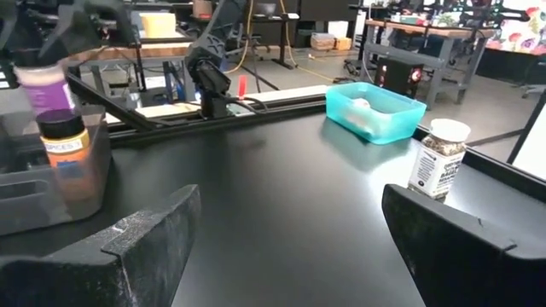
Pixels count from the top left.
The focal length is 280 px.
**Measuring the gap starting at the gripper and ending at the jar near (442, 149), which direction would the ruler point, from the camera's view, right or left?
1. left
2. right**
2

**Bucketing x into two bins where bin 0 is the right half, which does the jar fall in, column 0 or column 1?
1. column 0
2. column 1**
1

